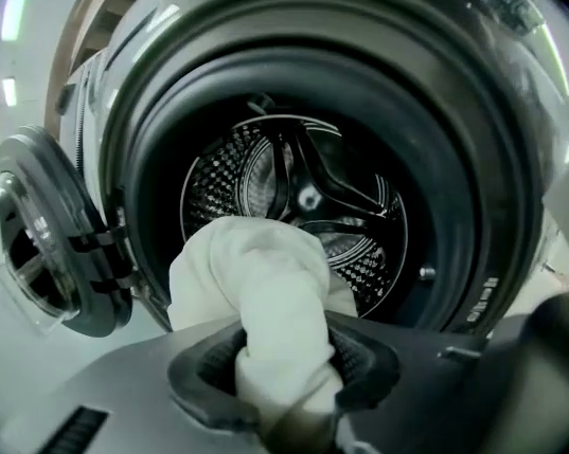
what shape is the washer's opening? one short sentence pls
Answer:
The opening is round.
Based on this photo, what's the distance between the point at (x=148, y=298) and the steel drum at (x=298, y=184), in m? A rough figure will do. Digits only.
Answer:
0.51
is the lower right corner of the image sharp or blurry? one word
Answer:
Blurry
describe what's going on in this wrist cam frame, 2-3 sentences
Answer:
A gripper is holding a bunched white cloth in front of an open front-loading washing machine. The perforated metal drum is visible behind the cloth, and the round door is swung open on the left. The wide-angle lens bends the edges of the scene.
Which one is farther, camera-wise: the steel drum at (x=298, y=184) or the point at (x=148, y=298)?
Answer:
steel drum at (x=298, y=184)
